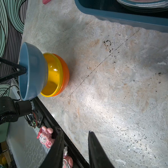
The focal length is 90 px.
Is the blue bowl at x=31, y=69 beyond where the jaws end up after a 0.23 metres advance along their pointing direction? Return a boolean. False
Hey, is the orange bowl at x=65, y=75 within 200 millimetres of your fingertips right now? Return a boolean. True
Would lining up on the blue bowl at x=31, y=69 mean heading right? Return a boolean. False
